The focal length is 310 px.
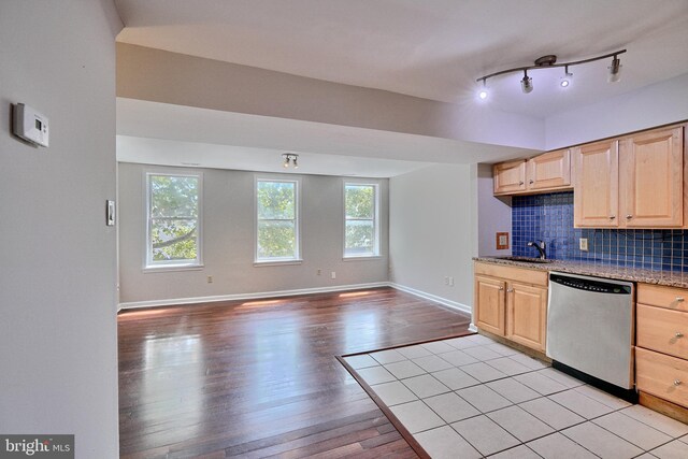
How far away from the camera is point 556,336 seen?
109 inches

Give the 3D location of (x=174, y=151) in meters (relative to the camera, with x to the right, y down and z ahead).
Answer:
(-2.21, -1.02, 4.04)

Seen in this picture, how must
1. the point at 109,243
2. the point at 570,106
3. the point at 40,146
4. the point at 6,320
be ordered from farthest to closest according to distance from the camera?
the point at 570,106 → the point at 109,243 → the point at 40,146 → the point at 6,320

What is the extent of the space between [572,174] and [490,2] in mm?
2191

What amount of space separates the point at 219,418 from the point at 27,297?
1.79 m

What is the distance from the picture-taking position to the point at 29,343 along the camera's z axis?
76 cm

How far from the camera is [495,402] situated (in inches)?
90.6

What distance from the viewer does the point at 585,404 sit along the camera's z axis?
2.28 m

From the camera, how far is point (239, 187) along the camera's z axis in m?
5.47

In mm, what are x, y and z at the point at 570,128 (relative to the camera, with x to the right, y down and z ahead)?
(2196, -981, 3008)

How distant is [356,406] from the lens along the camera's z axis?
2262 mm

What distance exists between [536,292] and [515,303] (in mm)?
285

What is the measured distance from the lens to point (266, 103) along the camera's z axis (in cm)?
217

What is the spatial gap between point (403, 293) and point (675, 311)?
4.01 m

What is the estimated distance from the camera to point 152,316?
4.47 m

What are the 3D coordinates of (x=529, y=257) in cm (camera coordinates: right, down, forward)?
(225, 34, 376)

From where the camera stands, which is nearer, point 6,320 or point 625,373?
point 6,320

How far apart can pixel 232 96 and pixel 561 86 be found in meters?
2.48

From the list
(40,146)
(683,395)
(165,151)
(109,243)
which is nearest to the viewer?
(40,146)

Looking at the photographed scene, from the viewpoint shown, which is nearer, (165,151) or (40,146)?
(40,146)

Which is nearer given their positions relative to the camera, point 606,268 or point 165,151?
point 606,268

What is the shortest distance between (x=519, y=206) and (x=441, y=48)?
105 inches

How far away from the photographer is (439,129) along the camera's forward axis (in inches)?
106
